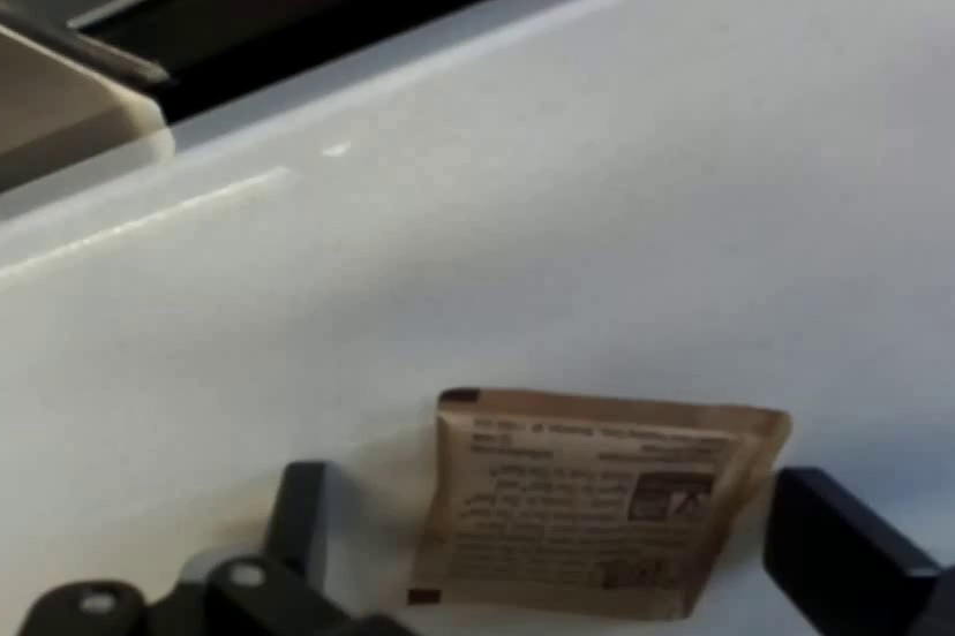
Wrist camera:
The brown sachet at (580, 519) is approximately 55 mm in width.
